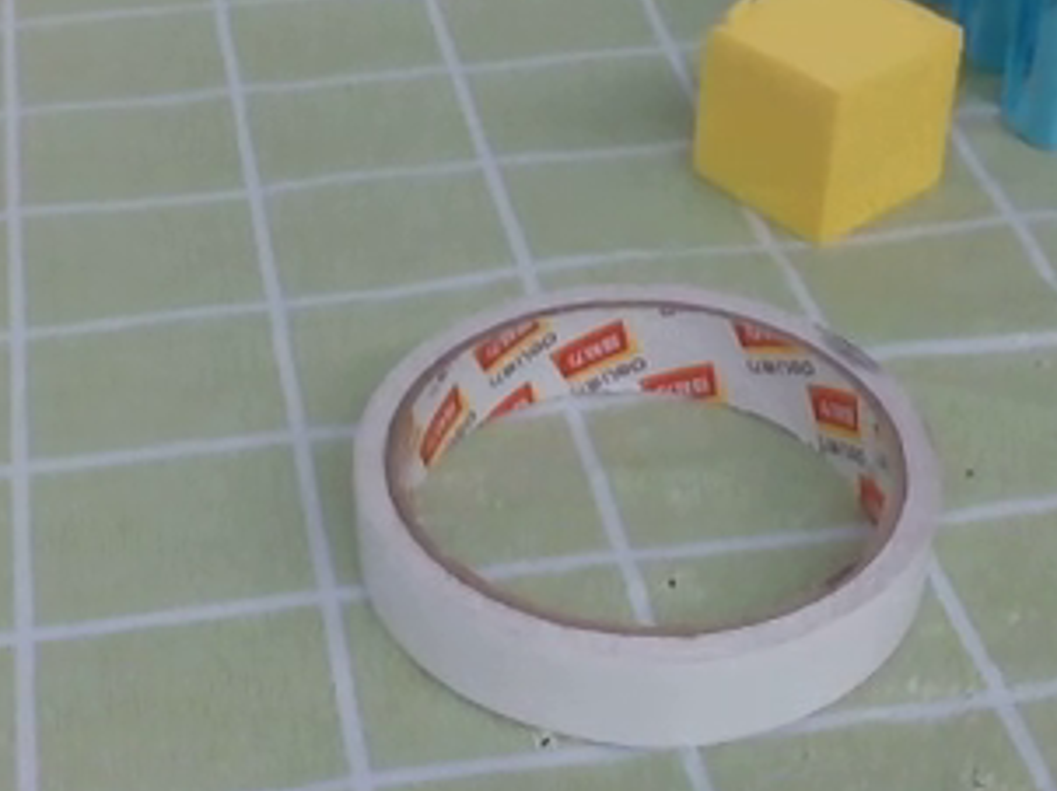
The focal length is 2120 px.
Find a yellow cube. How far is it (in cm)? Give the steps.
Pixel: (827, 75)
Endpoints: (708, 49), (942, 159)
Apparent size = sqrt((942 - 708)^2 + (159 - 49)^2) = 259 px
Physical size: about 5.2 cm
Depth = focal length * physical size / apparent size = 2120 * 5.2 / 259 = 42.6 cm
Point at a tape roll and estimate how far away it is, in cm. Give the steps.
Pixel: (631, 687)
Endpoints: (359, 527), (940, 509)
Apparent size = sqrt((940 - 359)^2 + (527 - 509)^2) = 581 px
Physical size: about 9.0 cm
Depth = focal length * physical size / apparent size = 2120 * 9.0 / 581 = 32.8 cm
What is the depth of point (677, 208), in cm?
42.8
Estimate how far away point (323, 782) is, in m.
0.311
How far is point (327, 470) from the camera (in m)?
0.366
